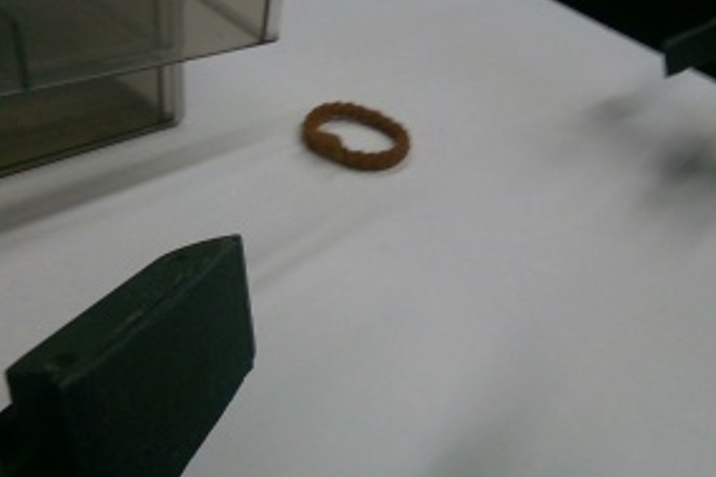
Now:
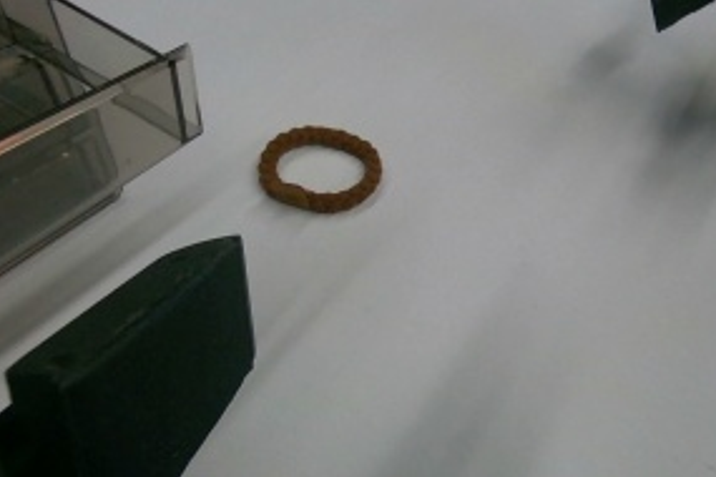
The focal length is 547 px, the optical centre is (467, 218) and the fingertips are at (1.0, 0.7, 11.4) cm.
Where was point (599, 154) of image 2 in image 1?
[603, 175]
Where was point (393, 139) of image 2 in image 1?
[422, 129]
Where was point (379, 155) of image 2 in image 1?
[409, 135]
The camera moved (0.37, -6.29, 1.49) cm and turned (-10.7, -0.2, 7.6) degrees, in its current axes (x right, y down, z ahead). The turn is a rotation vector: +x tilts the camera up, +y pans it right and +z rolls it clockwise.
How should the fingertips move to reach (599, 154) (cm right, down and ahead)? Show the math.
In image 1: (603, 175)
Lens distortion: small
Without the rotation = (603, 175) rotated by (10.7, 0.2, -7.6) degrees = (596, 51)
Shift in y = 51 - 154 = -103 px
Pixels from centre = 51 - 218 = -167 px
Depth = (focal length * move down - pixels from centre * move ahead) / shift = (547 * (-6.29) - (-167) * 1.49) / (-103) = (-3440.63 - (-248.83)) / (-103) = -3191.8 / (-103) = 31.0 cm
Right of the camera = (x - centre x) * depth / focal length = (599 - 467) * 31.0 / 547 = 7.5 cm
Down from the camera = (y - centre y) * depth / focal length = (154 - 218) * 31.0 / 547 = -3.6 cm
Offset = (right, down, depth) - fingertips = (7.5, -3.6, 31.0) - (1.0, 0.7, 11.4) = (6.5, -4.3, 19.6) cm
If I closed now, would that point be between the fingertips? no
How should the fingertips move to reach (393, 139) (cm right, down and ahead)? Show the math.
In image 1: (422, 129)
Lens distortion: small
Without the rotation = (422, 129) rotated by (10.7, 0.2, -7.6) degrees = (403, 27)
Shift in y = 27 - 139 = -112 px
Pixels from centre = 27 - 218 = -191 px
Depth = (focal length * move down - pixels from centre * move ahead) / shift = (547 * (-6.29) - (-191) * 1.49) / (-112) = (-3440.63 - (-284.59)) / (-112) = -3156.04 / (-112) = 28.2 cm
Right of the camera = (x - centre x) * depth / focal length = (393 - 467) * 28.2 / 547 = -3.8 cm
Down from the camera = (y - centre y) * depth / focal length = (139 - 218) * 28.2 / 547 = -4.1 cm
Offset = (right, down, depth) - fingertips = (-3.8, -4.1, 28.2) - (1.0, 0.7, 11.4) = (-4.8, -4.8, 16.8) cm
If I closed now, would that point be between the fingertips? no
